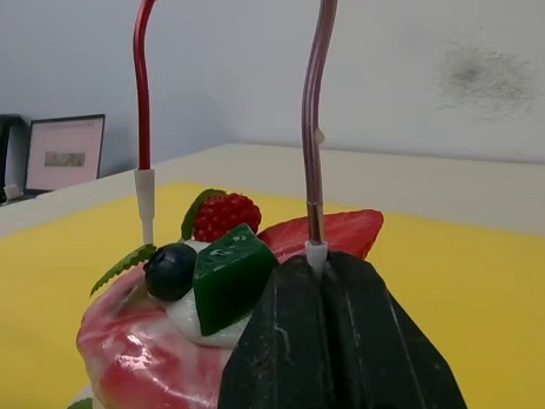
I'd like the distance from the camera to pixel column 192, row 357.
4.3 inches
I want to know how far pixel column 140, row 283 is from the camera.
5.1 inches
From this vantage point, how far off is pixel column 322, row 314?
2.9 inches
